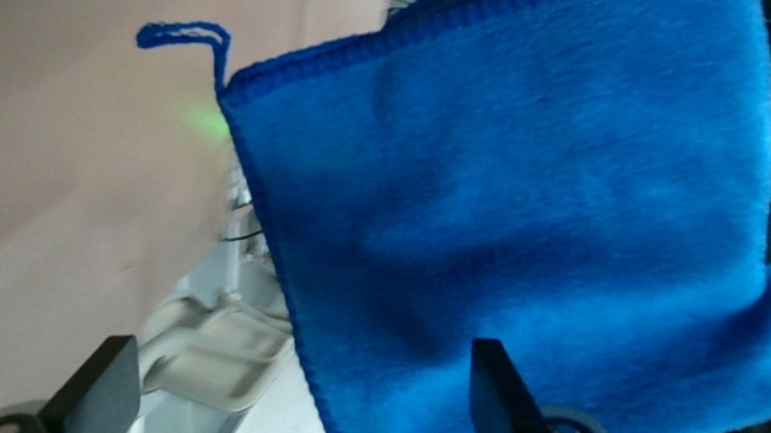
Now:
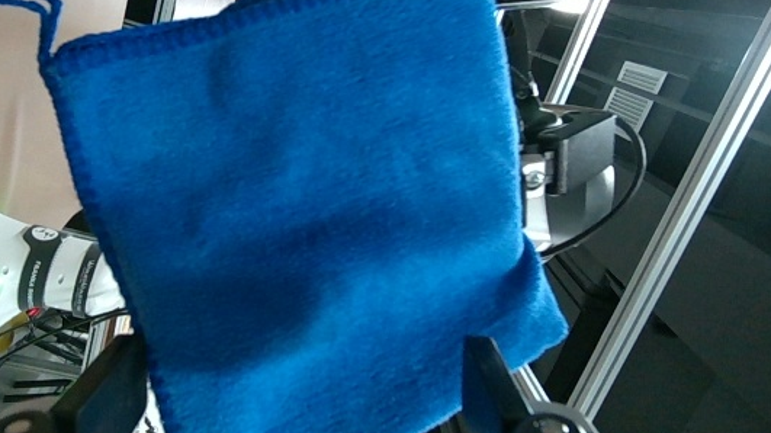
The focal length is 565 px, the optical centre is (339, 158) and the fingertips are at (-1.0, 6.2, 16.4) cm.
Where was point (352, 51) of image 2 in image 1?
[531, 69]
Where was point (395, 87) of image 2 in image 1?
[586, 108]
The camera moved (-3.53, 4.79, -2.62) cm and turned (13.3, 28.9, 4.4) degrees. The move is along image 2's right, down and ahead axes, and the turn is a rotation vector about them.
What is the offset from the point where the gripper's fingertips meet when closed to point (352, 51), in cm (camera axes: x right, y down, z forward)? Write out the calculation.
In image 1: (531, 69)
Lens distortion: small
With the camera's turn undone = (531, 69) rotated by (-13.3, -28.9, -4.4) degrees = (235, 202)
Parallax in y = 202 − 51 = 151 px
Pixels from centre = 202 − 158 = 44 px
Depth = (focal length × move down − pixels from centre × move ahead) ÷ parallax = (565 × 4.79 − 44 × (-2.62)) ÷ 151 = (2706.35 − (-115.28)) ÷ 151 = 2821.63 ÷ 151 = 18.7 cm
Right of the camera = (x − centre x) × depth ÷ focal length = (352 − 339) × 18.7 ÷ 565 = 0.4 cm
Down from the camera = (y − centre y) × depth ÷ focal length = (51 − 158) × 18.7 ÷ 565 = -3.5 cm
From the fingertips = (right, down, depth) − fingertips = (0.4, -3.5, 18.7) − (-1.0, 6.2, 16.4) = (1.4, -9.7, 2.3) cm
Between the fingers? no
